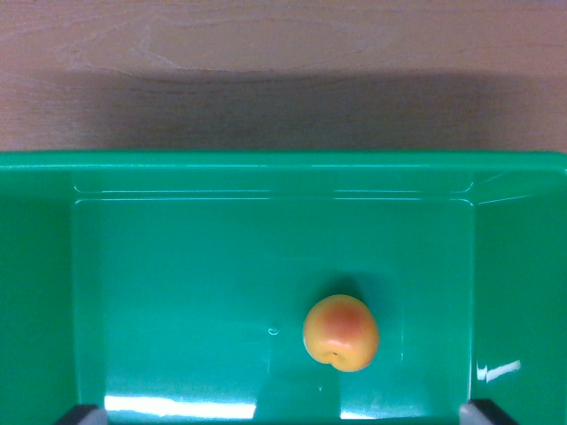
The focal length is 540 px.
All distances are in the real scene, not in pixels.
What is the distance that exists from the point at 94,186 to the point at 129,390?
0.603ft

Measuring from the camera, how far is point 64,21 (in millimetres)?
464

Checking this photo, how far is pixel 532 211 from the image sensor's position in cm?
38.3

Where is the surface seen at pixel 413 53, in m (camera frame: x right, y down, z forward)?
(0.107, -0.140, 0.461)

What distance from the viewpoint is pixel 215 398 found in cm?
48.1

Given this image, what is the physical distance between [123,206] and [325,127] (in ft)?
0.616

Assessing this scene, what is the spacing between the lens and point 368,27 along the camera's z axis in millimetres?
460

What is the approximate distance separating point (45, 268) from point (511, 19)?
43.5 centimetres

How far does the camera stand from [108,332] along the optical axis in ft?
1.567

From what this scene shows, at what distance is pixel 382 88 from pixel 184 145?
0.177m

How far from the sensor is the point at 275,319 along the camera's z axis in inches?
18.73

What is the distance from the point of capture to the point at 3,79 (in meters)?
0.468

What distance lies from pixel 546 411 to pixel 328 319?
165 millimetres

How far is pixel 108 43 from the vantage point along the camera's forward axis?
465 mm

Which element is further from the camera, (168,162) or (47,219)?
(47,219)

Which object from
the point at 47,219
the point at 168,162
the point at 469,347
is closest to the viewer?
the point at 168,162

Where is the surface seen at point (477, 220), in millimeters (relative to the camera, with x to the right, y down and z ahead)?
(162, 2, 461)

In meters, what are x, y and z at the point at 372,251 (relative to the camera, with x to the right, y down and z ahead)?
(0.074, 0.029, 0.471)

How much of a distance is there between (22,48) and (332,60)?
0.265 metres

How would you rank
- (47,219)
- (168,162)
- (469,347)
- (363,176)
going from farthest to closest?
(469,347) → (47,219) → (363,176) → (168,162)

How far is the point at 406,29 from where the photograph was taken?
46.0cm

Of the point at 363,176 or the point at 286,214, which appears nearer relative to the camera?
the point at 363,176
